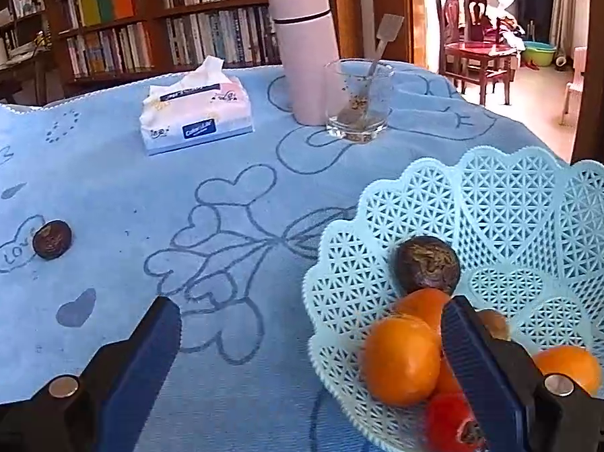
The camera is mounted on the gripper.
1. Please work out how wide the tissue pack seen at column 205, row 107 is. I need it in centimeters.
12.1 cm.
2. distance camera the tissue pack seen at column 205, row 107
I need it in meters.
0.440 m.
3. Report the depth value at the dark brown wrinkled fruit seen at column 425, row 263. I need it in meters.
0.224 m.
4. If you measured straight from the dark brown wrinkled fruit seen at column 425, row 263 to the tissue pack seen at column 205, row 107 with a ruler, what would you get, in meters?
0.311 m.
